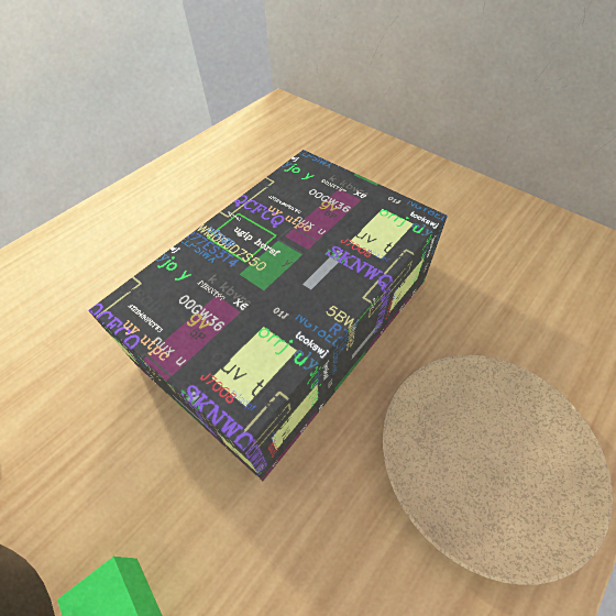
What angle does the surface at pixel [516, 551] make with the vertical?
65 deg
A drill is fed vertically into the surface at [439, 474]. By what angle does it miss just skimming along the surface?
90 deg
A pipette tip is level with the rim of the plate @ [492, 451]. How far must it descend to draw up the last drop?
1.2 centimeters
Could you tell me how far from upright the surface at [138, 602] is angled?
1 deg
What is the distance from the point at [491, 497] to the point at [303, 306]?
17.2 centimeters
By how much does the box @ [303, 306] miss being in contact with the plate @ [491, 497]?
3.7 centimeters
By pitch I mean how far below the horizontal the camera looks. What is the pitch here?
55 deg
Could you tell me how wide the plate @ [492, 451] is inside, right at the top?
13.7 centimeters
